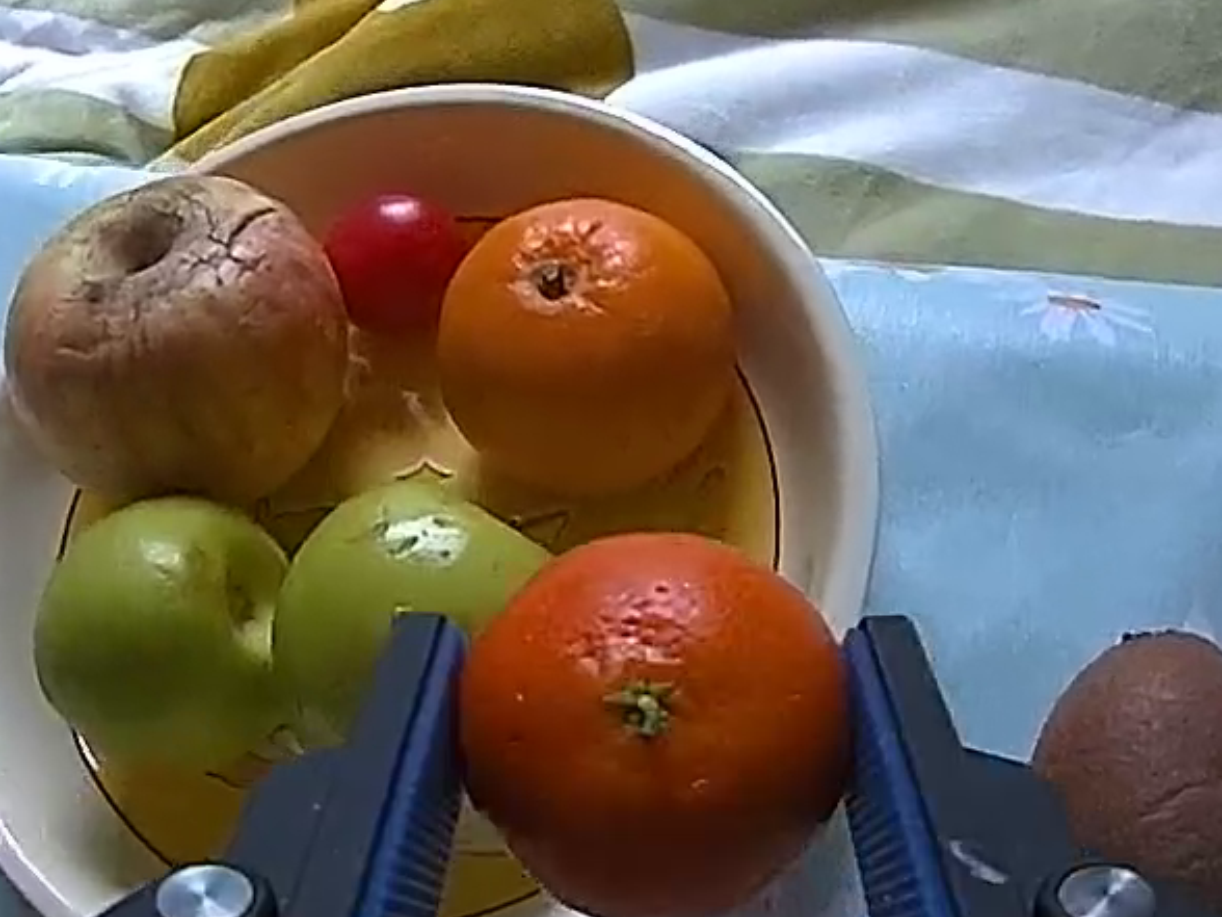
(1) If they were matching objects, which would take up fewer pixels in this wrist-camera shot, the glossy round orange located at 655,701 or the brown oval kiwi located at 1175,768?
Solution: the brown oval kiwi
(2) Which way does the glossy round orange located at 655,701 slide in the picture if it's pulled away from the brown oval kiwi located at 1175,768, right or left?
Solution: left
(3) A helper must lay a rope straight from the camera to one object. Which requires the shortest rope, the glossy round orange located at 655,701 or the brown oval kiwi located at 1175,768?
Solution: the glossy round orange
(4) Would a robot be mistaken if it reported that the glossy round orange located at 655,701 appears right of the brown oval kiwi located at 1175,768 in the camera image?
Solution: yes
